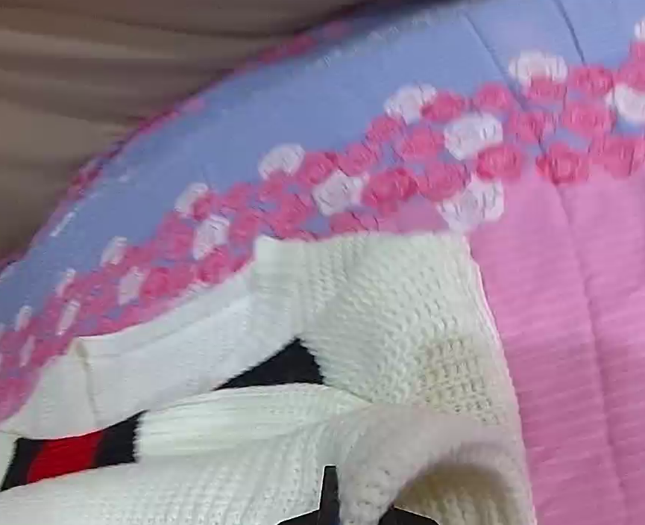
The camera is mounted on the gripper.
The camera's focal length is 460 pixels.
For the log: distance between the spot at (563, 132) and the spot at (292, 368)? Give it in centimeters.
18.5
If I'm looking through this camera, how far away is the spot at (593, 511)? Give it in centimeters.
11.8
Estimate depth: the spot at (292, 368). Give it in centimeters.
21.0
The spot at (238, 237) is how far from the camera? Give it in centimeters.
29.1
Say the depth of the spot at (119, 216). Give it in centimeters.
40.6
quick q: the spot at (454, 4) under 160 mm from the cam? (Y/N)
N
